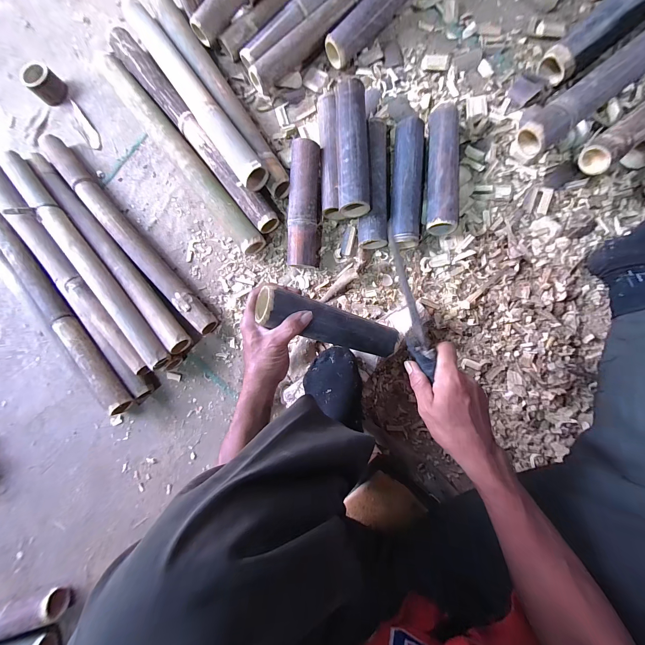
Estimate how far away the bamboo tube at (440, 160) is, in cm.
57.5
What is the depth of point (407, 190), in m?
0.557
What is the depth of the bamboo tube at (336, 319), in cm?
45.1
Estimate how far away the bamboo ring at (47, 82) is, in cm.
73.0
